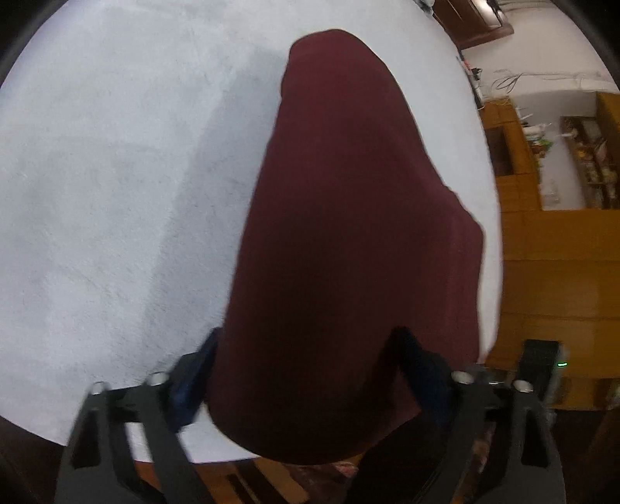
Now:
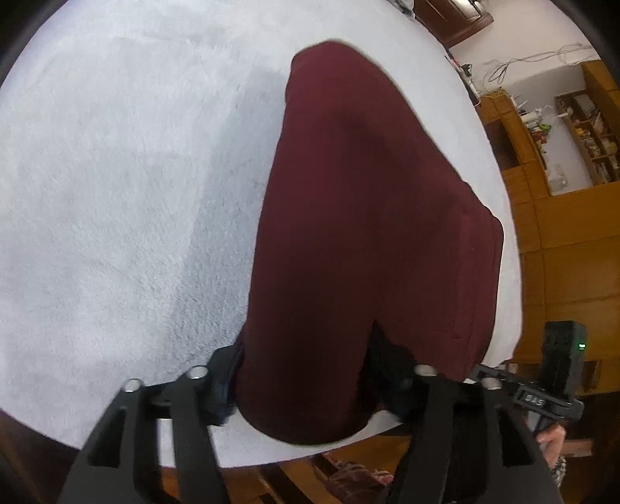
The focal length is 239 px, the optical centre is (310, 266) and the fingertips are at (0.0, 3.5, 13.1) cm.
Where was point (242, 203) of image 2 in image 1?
[218, 205]
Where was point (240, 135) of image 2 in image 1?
[224, 126]
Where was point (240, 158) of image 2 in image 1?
[220, 154]
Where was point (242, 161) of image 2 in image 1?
[222, 157]
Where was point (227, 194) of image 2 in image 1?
[202, 195]
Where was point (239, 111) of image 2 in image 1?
[226, 98]
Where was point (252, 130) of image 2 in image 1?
[238, 121]
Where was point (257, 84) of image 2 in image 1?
[251, 68]
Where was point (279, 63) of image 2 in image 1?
[278, 46]
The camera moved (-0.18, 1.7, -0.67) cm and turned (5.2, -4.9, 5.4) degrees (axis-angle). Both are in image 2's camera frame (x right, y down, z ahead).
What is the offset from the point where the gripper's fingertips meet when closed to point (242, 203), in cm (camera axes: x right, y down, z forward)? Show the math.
Same point in image 1: (218, 205)
Lens distortion: small
Without the rotation = (218, 205) rotated by (-5.2, 4.9, -5.4) degrees = (238, 237)
Shift in y = 237 - 203 = 34 px
Pixels from centre = 237 - 266 = -29 px
Depth = (focal length * move down - pixels from centre * move ahead) / shift = (239 * 1.7 - (-29) * (-0.67)) / 34 = (406.3 - 19.43) / 34 = 386.87 / 34 = 11.4 cm
Right of the camera: about -3.4 cm
Down from the camera: about -3.2 cm
From the fingertips = (right, down, depth) - fingertips = (-3.4, -3.2, 11.4) - (0.0, 3.5, 13.1) = (-3.4, -6.7, -1.7) cm
Between the fingers? no
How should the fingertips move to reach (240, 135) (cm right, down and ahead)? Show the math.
Same point in image 1: (224, 126)
Lens distortion: large, but it has little effect on this depth
Without the rotation = (224, 126) rotated by (-5.2, 4.9, -5.4) degrees = (239, 164)
Shift in y = 164 - 135 = 29 px
Pixels from centre = 164 - 266 = -102 px
Depth = (focal length * move down - pixels from centre * move ahead) / shift = (239 * 1.7 - (-102) * (-0.67)) / 29 = (406.3 - 68.34) / 29 = 337.96 / 29 = 11.7 cm
Right of the camera: about -4.0 cm
Down from the camera: about -7.4 cm
From the fingertips = (right, down, depth) - fingertips = (-4.0, -7.4, 11.7) - (0.0, 3.5, 13.1) = (-4.0, -10.9, -1.4) cm
Between the fingers? no
